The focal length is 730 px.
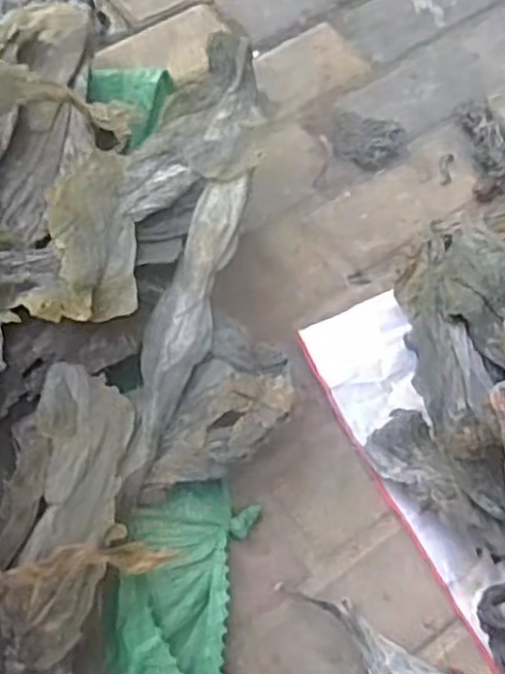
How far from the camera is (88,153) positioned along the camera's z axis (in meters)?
0.636

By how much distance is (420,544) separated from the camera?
24.83 inches

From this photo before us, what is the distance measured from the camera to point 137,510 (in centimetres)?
62.8

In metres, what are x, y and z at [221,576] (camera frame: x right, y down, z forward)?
(-0.025, 0.203, 0.599)

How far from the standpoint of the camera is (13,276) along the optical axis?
0.567 m

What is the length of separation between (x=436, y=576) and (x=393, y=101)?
1.759 ft

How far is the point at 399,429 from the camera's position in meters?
0.649

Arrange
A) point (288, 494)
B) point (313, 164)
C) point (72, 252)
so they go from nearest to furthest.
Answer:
point (72, 252) → point (288, 494) → point (313, 164)

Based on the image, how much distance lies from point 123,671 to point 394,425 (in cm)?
30.6

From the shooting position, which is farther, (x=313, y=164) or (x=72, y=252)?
(x=313, y=164)

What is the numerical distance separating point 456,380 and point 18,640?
36.9cm

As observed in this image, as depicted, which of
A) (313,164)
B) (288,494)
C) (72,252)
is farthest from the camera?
(313,164)

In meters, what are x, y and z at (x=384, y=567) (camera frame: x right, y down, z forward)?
(0.117, 0.206, 0.626)

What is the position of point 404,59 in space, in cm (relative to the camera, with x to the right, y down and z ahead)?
(18.2, -32.3, 90.4)

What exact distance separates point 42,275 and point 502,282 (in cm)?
36.3

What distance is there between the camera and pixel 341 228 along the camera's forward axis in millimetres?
791

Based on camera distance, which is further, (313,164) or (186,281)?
(313,164)

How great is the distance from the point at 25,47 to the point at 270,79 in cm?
29.2

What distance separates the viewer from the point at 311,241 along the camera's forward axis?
2.569ft

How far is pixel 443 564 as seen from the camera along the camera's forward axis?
62.6cm

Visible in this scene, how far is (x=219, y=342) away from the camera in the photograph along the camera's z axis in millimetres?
616

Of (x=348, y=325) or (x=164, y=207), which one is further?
(x=348, y=325)

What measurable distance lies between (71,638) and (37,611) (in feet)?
0.115
